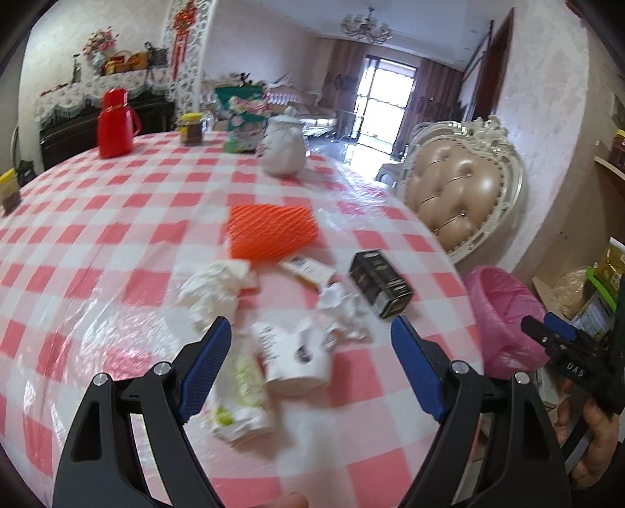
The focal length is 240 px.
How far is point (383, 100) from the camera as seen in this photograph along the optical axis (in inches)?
176.83

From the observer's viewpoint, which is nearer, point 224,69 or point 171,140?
point 171,140

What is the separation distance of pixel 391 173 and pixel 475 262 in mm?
1854

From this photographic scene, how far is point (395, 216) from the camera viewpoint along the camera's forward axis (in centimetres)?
52.1

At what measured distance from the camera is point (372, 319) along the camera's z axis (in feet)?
0.907

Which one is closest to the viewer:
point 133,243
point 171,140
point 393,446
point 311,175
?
point 393,446

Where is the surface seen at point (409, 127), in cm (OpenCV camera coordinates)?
(210.3, -278.7, 432.3)

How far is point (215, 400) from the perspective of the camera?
133 mm

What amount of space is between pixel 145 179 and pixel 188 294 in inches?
16.92

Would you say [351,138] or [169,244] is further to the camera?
[351,138]

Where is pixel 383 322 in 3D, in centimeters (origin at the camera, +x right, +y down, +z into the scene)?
(8.7, 8.0, 27.5)

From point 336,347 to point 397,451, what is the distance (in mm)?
128

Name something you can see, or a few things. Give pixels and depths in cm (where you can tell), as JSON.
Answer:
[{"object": "black box", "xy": [381, 283], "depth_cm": 27.1}, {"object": "white wrapper", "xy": [242, 403], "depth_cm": 14.5}, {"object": "paper cup", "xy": [293, 358], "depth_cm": 17.0}, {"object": "red flask", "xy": [115, 123]}, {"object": "white teapot", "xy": [283, 147], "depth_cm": 49.9}, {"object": "pink-lined bin", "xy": [504, 313], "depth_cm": 43.8}]

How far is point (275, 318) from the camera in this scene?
0.831ft

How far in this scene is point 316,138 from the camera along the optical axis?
4.744 m

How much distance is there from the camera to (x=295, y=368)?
164 mm

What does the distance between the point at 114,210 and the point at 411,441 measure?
22.47 inches

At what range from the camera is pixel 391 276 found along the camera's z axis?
11.21 inches
